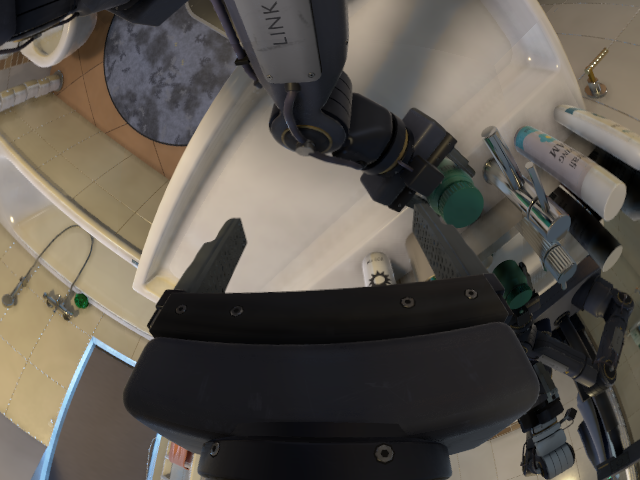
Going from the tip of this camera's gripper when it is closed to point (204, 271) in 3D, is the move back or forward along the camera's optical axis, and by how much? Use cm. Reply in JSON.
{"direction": "back", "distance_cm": 4.9}

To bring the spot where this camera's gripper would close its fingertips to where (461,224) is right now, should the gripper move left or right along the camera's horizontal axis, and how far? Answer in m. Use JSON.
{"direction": "right", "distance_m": 0.171}

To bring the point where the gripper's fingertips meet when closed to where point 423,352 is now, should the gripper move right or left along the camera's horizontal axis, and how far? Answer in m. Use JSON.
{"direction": "right", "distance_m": 0.020}

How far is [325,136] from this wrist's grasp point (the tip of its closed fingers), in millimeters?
74

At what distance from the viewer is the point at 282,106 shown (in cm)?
16.6

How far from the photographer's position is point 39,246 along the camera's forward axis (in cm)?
96.8

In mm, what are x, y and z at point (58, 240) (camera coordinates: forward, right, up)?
(1091, -1752, -3)

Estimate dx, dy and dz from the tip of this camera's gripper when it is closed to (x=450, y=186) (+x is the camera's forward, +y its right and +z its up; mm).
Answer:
(108, 148, 52)

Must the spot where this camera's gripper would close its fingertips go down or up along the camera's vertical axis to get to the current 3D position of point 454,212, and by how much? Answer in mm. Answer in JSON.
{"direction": "up", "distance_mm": 22}

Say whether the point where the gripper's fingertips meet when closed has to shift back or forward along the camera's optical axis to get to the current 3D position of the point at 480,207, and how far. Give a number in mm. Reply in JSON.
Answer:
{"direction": "forward", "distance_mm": 108}

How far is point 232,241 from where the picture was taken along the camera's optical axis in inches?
5.77

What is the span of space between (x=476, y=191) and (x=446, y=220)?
5.2 centimetres

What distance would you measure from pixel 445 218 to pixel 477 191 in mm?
52

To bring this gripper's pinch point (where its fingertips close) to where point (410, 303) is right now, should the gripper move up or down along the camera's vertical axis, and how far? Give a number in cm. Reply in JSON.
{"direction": "down", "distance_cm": 2.8}

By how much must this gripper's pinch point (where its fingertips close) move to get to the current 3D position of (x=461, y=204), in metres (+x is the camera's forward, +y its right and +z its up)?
(0.107, 0.162, 0.031)

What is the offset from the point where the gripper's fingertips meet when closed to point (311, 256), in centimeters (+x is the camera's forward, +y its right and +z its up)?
(39.4, -2.3, -4.6)

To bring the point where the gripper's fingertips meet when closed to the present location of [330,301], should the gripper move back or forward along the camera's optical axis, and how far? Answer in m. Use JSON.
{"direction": "back", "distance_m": 0.090}

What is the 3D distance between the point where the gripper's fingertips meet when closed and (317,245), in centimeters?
38.0

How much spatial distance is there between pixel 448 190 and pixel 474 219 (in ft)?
0.181

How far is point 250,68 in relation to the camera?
0.151 metres
